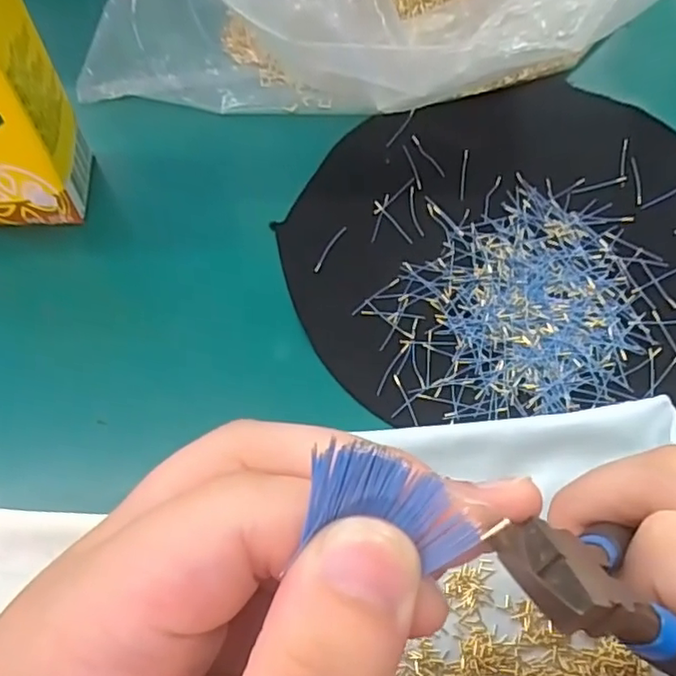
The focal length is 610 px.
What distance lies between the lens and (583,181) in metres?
0.29

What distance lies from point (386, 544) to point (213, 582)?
0.03 m

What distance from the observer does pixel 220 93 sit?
1.026 feet

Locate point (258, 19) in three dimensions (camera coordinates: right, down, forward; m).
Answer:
(-0.028, -0.108, 0.240)

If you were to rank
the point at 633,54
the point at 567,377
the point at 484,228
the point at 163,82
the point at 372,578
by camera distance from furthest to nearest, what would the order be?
the point at 633,54 > the point at 163,82 > the point at 484,228 > the point at 567,377 > the point at 372,578

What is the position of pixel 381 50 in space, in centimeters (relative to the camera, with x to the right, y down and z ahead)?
(1.6, -10.0, 24.6)

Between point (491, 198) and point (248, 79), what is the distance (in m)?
0.13

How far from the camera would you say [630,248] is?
0.27 m

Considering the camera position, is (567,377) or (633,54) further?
(633,54)

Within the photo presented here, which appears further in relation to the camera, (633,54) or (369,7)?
(633,54)

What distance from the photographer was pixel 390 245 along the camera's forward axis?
27.3cm

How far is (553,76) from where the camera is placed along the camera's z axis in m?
0.32

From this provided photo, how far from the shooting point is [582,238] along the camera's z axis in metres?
0.27

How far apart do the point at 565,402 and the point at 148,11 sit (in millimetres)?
239

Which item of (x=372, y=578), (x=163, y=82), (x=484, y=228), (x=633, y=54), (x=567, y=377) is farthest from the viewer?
(x=633, y=54)

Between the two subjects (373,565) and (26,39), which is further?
(26,39)

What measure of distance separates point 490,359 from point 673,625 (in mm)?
147

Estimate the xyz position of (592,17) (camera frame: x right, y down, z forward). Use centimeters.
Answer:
(9.4, -11.3, 25.4)

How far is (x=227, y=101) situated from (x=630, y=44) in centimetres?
25.3

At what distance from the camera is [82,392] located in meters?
0.34

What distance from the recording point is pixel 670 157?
29.8 centimetres

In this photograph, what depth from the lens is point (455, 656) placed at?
18.9 centimetres
